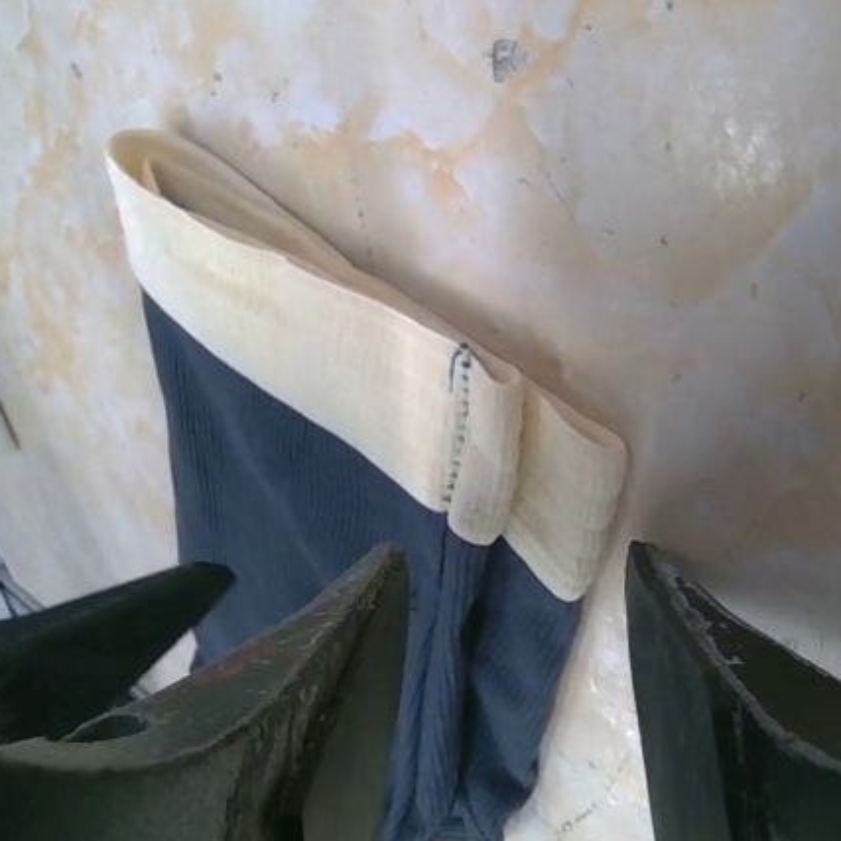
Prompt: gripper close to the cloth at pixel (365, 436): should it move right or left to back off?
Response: Right.

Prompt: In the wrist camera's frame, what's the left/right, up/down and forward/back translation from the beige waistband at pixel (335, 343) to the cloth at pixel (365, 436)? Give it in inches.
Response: Right by 0.2in, down by 0.7in, forward by 0.2in.

